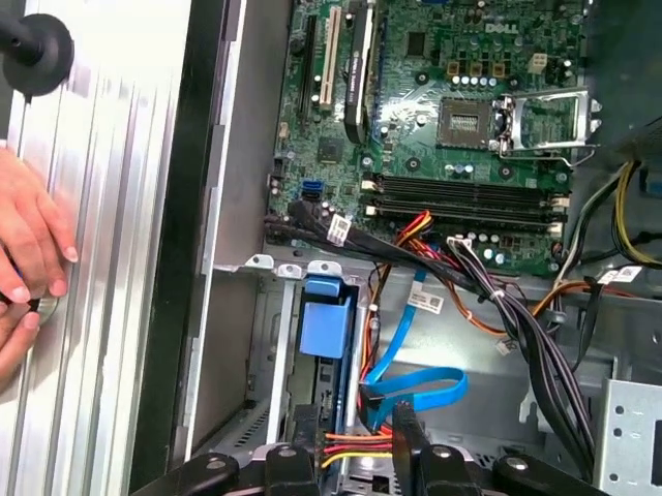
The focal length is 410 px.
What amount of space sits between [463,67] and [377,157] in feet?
0.34

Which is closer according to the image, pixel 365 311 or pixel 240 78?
pixel 365 311

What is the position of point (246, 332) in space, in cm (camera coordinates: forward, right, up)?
(34.7, -6.9, -6.8)

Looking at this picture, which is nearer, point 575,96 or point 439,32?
point 575,96

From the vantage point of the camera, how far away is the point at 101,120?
1.325 ft

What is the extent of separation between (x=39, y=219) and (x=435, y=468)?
411 mm

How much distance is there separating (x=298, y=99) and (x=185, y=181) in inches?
7.36

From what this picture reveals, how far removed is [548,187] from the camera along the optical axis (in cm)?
32.3

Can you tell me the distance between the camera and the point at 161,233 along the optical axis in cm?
20.3

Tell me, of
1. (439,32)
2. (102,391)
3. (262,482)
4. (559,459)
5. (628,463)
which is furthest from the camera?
(102,391)

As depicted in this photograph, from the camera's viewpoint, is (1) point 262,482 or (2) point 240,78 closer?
(1) point 262,482

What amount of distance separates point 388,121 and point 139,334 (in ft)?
0.99

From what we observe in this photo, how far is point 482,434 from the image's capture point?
343 mm

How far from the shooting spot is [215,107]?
0.677ft

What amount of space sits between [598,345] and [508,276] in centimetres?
9.6

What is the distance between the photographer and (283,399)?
21.2 cm

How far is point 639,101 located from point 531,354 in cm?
17.3

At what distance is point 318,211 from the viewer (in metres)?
0.34

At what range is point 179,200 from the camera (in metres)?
0.20

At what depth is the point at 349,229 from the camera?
274mm

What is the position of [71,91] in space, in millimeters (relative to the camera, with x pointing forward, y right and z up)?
(410, -260, 163)

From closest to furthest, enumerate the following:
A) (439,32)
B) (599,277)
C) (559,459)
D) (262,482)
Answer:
1. (262,482)
2. (599,277)
3. (559,459)
4. (439,32)

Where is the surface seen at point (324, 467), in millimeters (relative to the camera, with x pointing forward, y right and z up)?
(200, -2, -106)
